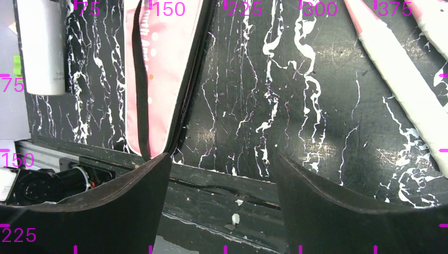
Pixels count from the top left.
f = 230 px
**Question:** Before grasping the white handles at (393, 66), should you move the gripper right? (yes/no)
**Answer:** yes

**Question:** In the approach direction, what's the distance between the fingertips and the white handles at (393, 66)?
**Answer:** 4.2 inches

